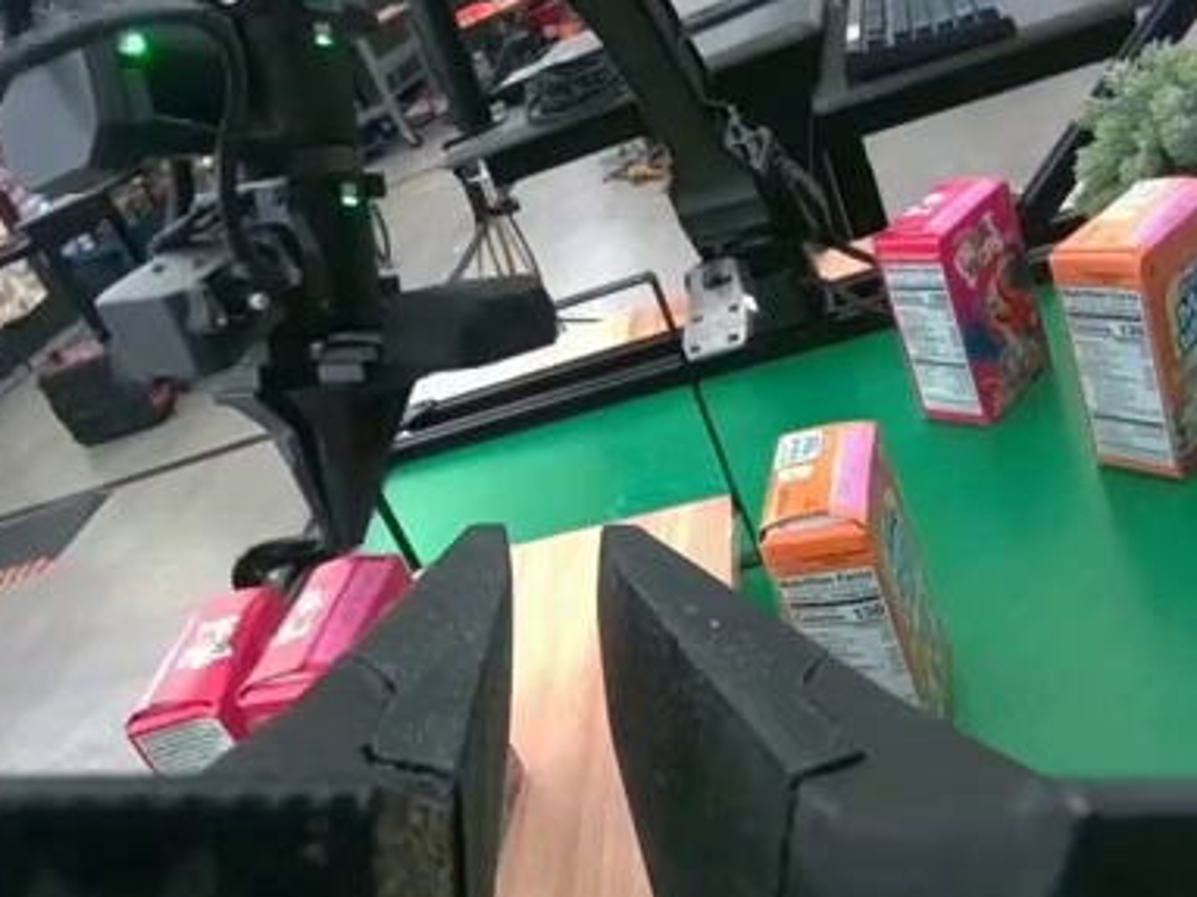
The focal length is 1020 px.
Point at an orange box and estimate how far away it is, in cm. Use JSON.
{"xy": [1145, 270], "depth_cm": 43.6}
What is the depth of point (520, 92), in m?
1.295
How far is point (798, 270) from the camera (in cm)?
75.0
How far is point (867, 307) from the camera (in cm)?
72.5
